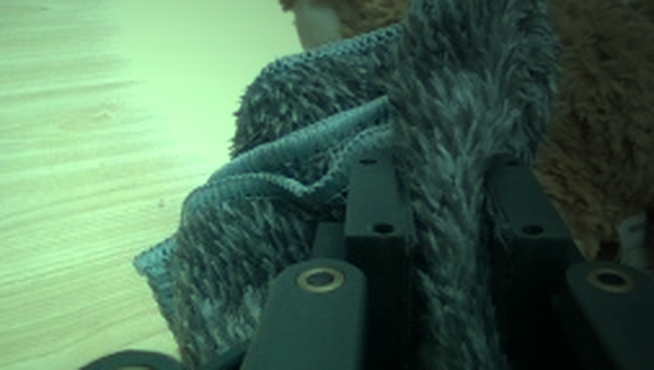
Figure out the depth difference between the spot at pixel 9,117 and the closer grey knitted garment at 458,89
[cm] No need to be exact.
My estimate is 26cm.

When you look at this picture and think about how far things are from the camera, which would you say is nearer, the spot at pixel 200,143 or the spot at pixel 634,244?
The nearer one is the spot at pixel 634,244.

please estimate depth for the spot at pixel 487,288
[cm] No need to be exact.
8cm, roughly.

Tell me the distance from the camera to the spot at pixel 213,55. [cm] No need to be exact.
That's 44cm.

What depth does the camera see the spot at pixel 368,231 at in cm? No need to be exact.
Approximately 8cm.

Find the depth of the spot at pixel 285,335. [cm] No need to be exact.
Depth: 7cm.

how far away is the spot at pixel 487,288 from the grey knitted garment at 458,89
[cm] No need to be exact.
Somewhere around 4cm.

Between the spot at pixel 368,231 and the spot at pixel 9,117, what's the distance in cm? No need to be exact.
Approximately 34cm.

